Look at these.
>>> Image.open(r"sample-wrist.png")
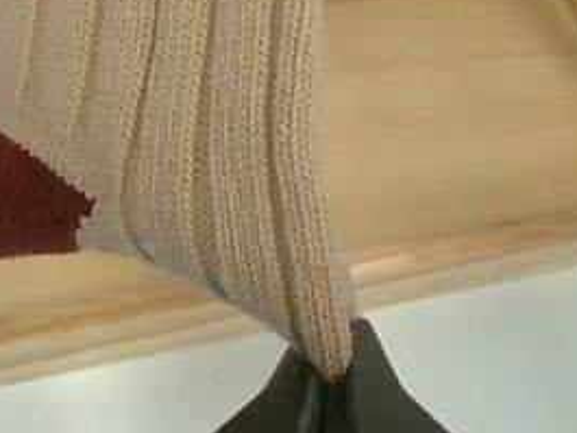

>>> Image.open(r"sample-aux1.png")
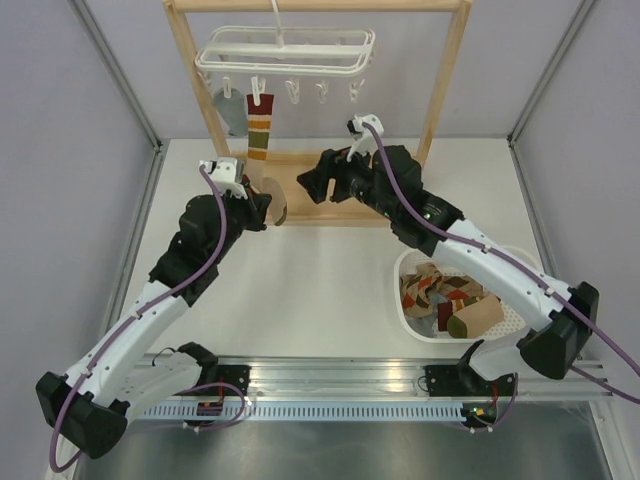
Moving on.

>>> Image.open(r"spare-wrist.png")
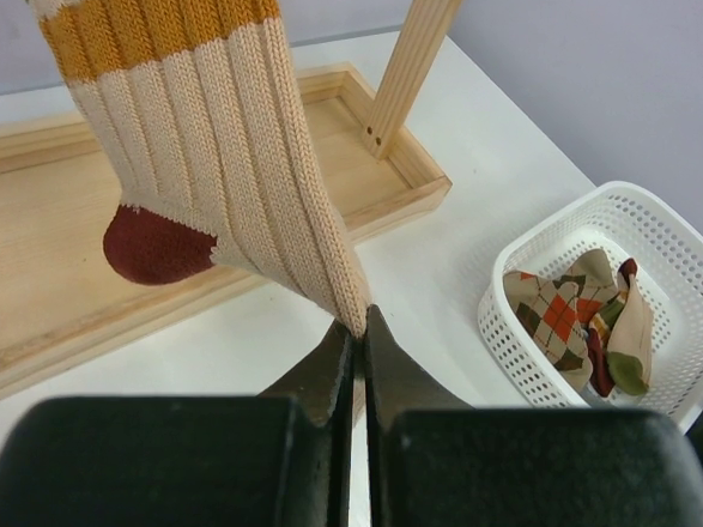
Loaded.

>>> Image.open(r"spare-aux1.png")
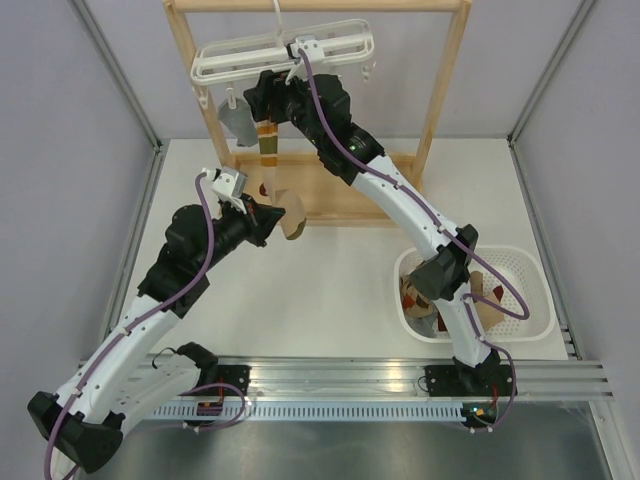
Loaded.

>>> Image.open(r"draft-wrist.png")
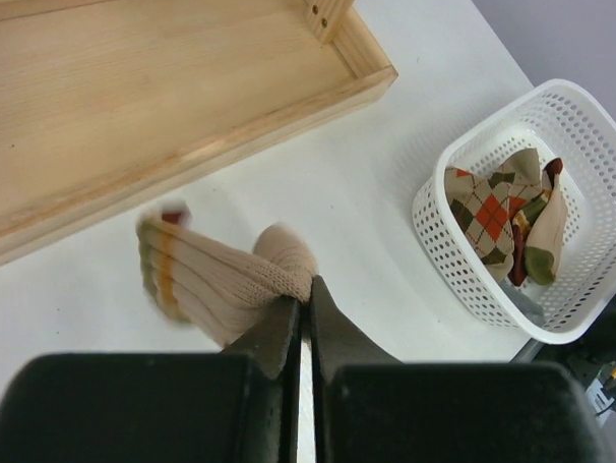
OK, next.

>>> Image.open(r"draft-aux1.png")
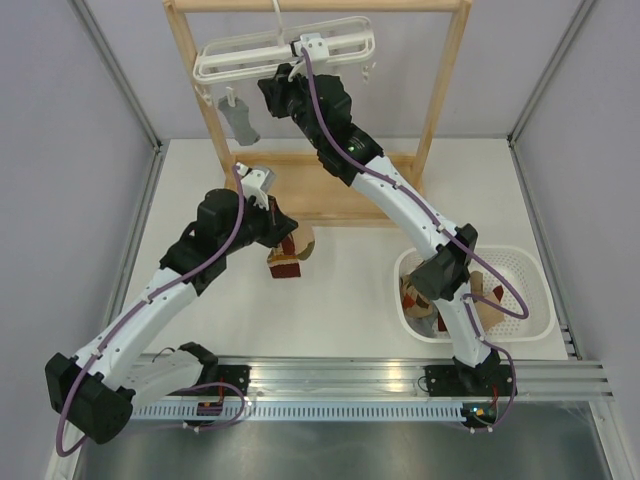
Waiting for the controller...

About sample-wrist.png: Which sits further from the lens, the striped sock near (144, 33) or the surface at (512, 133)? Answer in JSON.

{"result": "surface at (512, 133)"}

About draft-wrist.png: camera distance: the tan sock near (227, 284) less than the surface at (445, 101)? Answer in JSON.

{"result": true}

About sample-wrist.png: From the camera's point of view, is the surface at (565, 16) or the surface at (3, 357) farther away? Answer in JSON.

{"result": "surface at (565, 16)"}

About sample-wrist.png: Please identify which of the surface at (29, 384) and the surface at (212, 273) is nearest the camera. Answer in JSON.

{"result": "surface at (212, 273)"}

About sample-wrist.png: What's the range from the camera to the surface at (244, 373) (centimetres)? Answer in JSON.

{"result_cm": 44.5}

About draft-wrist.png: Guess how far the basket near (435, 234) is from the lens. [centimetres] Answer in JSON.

{"result_cm": 42.9}

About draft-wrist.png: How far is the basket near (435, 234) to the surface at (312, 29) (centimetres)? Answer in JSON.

{"result_cm": 30.6}

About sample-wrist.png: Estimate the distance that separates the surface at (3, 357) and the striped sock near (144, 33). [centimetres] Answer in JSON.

{"result_cm": 30.7}

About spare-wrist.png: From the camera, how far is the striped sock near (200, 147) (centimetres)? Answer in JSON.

{"result_cm": 12.2}

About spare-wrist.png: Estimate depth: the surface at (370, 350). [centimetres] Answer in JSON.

{"result_cm": 10.6}

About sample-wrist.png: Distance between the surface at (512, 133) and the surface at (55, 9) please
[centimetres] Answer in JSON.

{"result_cm": 47.3}

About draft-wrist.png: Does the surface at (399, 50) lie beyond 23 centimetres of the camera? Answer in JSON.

{"result": true}

